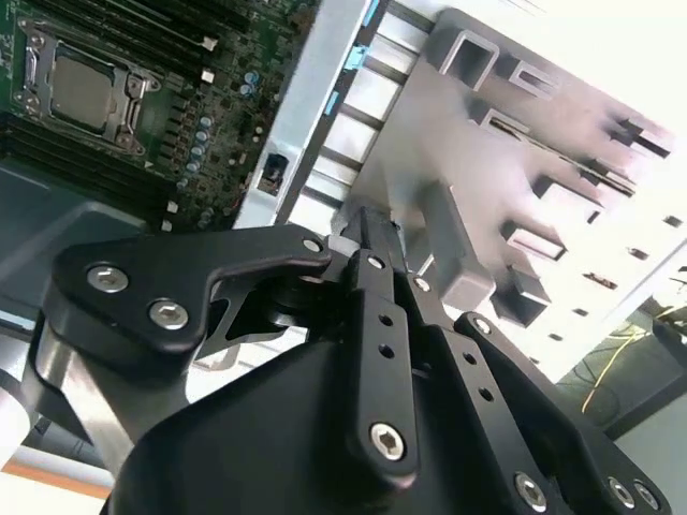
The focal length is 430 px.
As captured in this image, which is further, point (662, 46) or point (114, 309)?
point (662, 46)

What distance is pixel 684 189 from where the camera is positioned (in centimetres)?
36.6

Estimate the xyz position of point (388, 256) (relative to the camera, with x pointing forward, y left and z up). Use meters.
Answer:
(0.138, -0.015, -0.001)

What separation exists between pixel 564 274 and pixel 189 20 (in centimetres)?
39.2

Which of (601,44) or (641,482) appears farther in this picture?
(601,44)

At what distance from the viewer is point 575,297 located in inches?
16.97

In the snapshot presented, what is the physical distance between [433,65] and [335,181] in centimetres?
12.4

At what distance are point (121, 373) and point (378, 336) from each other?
0.049 m

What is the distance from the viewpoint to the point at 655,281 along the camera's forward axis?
0.415 m

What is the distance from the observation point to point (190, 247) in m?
0.093

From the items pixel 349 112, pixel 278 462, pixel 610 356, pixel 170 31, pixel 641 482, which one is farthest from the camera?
pixel 610 356

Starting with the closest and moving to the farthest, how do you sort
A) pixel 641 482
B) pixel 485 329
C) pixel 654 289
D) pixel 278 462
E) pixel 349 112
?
pixel 278 462
pixel 641 482
pixel 485 329
pixel 349 112
pixel 654 289

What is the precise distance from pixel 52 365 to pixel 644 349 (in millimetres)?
1884

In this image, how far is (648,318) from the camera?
4.630 ft

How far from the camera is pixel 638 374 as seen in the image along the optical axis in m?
1.605

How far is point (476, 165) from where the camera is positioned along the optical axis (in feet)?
1.158

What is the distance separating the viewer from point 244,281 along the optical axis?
9.8 cm

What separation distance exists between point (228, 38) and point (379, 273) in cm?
25.3

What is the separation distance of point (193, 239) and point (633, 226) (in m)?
0.419

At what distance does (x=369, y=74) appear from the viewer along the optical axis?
0.325 m

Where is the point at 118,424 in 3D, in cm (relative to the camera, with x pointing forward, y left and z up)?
(6.5, 3.4, -2.6)

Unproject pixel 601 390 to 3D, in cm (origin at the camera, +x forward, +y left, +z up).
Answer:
(165.5, -102.1, -53.4)

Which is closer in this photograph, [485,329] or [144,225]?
[485,329]
